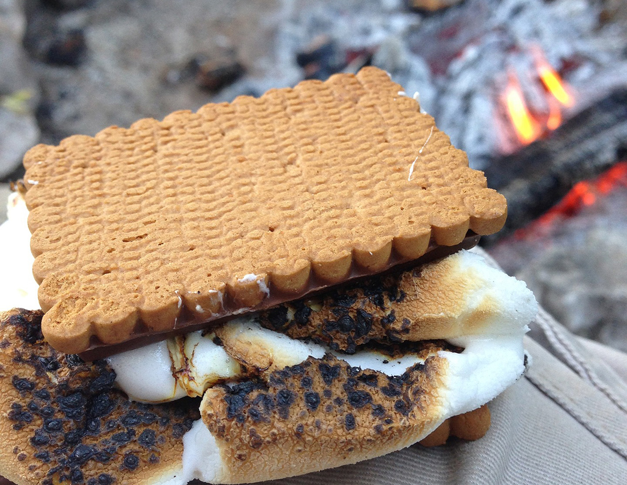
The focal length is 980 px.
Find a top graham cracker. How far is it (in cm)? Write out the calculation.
Pixel: (242, 206)
Edges: (35, 251), (464, 157)
Size in the image = sqrt((464 - 35)^2 + (251 - 157)^2) = 439 px
Real size ≈ 6.3 cm
Depth = focal length * real size / size in the image = 980 * 6.3 / 439 = 14.1 cm
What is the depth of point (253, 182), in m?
0.145
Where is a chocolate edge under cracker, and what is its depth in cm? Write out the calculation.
Pixel: (267, 303)
Edges: (82, 357), (477, 240)
Size in the image = sqrt((477 - 82)^2 + (357 - 240)^2) = 412 px
Real size ≈ 5.6 cm
Depth = focal length * real size / size in the image = 980 * 5.6 / 412 = 13.3 cm
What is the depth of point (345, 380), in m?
0.138
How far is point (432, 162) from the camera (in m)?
0.144
